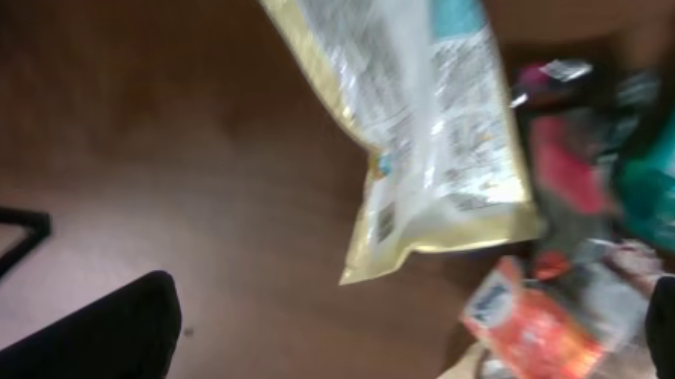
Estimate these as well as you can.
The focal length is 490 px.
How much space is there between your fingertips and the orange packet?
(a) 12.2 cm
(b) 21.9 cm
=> b
